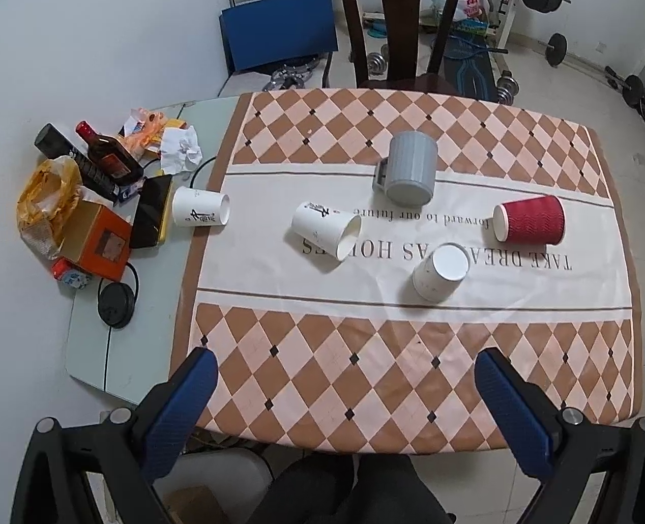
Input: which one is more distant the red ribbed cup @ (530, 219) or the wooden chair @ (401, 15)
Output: The wooden chair is deeper.
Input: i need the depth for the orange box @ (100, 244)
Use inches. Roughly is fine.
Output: That's 18 inches.
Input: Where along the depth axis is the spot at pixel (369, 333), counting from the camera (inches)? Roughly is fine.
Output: It's 18 inches away.
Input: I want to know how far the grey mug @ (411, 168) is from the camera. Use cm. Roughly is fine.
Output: Approximately 44 centimeters.
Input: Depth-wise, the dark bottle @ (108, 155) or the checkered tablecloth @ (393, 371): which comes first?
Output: The checkered tablecloth is closer.
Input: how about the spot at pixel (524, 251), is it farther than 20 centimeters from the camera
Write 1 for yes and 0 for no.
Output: 1
